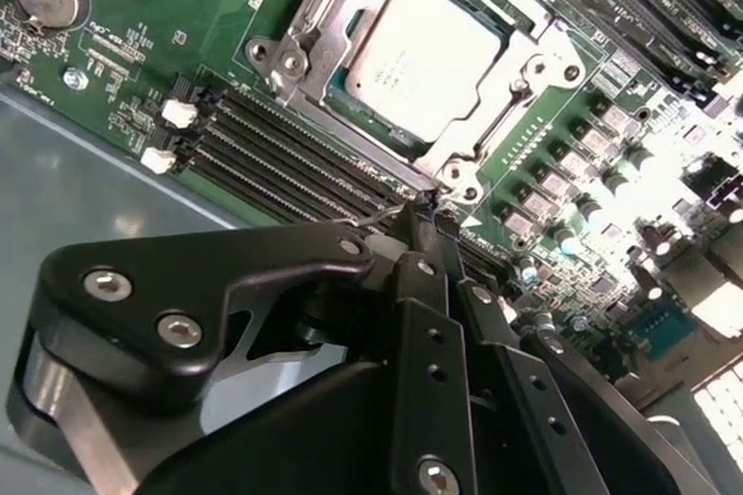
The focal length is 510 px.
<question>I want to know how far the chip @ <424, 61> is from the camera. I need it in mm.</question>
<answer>Approximately 169mm.</answer>
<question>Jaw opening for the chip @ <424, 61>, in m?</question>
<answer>Approximately 0.040m.</answer>
